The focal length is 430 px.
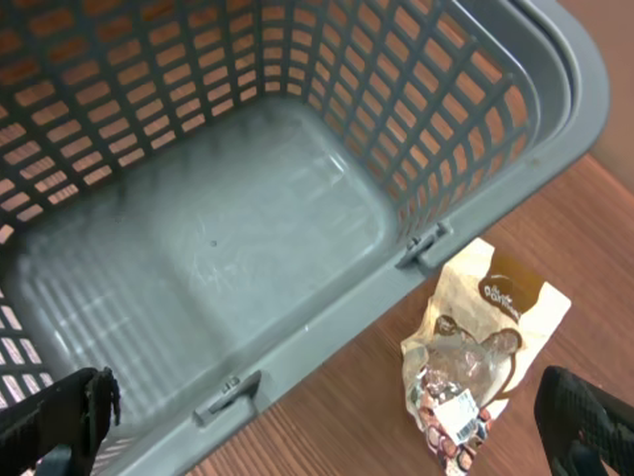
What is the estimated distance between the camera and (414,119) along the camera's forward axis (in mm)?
369

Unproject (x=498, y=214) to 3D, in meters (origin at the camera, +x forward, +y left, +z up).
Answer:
(0.194, -0.083, 0.011)

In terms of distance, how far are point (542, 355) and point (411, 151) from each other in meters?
0.272

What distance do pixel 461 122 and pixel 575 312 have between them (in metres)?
0.301

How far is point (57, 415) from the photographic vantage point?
7.9 centimetres

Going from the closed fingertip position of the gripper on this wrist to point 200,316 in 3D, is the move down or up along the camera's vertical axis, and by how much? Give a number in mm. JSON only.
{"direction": "down", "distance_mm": 42}

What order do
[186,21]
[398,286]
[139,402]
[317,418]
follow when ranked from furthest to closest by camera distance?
[317,418]
[139,402]
[186,21]
[398,286]

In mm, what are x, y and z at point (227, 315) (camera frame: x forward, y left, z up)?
(420, 87, -76)

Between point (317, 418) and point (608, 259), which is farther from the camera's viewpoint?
point (608, 259)

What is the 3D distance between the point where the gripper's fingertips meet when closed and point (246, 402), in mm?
71

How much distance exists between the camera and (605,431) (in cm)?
7.1

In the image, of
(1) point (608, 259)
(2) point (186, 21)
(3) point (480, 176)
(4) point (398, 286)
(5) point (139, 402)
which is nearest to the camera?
(4) point (398, 286)

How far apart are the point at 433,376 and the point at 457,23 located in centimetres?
30.0

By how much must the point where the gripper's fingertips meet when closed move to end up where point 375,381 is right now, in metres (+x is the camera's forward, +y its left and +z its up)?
(0.339, -0.060, -0.112)

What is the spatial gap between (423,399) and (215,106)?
14.28 inches

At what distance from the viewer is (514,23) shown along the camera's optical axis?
253 mm

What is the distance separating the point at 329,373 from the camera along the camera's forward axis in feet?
1.419

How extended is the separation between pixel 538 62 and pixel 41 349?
0.445 meters

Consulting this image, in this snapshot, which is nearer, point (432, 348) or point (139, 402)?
point (139, 402)

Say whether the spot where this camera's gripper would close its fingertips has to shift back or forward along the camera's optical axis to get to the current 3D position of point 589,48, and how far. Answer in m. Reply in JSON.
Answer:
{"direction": "forward", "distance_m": 0.138}

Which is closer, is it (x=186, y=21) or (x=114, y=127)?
(x=186, y=21)

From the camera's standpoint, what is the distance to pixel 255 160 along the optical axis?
18.51 inches

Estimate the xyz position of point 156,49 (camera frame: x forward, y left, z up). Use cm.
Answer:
(35.6, 13.3, 15.6)

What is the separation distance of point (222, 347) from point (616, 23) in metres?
0.539

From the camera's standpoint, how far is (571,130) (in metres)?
0.214

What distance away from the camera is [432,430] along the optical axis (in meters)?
0.404

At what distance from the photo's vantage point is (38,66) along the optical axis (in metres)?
0.304
